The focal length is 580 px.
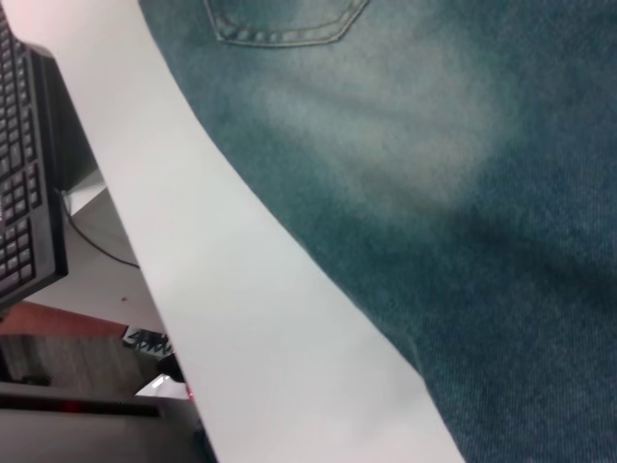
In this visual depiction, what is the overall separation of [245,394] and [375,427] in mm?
61

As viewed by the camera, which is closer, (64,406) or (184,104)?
(184,104)

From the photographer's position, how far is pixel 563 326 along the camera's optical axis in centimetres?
20.3

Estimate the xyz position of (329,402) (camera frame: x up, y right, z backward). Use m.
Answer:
(-0.068, 0.006, -0.236)

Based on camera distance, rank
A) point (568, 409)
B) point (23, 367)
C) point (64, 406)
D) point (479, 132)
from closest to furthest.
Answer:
point (568, 409)
point (479, 132)
point (64, 406)
point (23, 367)

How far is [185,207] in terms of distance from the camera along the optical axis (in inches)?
11.85

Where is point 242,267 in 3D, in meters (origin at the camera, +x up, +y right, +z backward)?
(-0.016, -0.034, -0.274)

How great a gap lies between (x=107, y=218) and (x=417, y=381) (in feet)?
1.54

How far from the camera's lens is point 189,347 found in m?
0.28

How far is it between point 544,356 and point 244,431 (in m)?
0.13

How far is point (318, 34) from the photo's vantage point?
29.1 cm

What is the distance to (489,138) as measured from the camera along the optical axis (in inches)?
9.12

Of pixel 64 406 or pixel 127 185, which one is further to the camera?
pixel 64 406

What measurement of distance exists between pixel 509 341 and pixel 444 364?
0.080ft

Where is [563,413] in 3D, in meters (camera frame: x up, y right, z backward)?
(-0.059, 0.082, -0.195)

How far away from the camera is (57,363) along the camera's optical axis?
182.2 cm

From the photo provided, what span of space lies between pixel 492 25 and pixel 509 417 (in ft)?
0.52

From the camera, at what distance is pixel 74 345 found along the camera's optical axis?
1811mm

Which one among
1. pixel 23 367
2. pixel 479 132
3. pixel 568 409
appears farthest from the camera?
pixel 23 367

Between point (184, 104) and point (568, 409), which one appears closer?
point (568, 409)

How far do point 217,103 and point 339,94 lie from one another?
6.9 cm

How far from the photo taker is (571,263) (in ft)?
0.67

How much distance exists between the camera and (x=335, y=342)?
0.24m
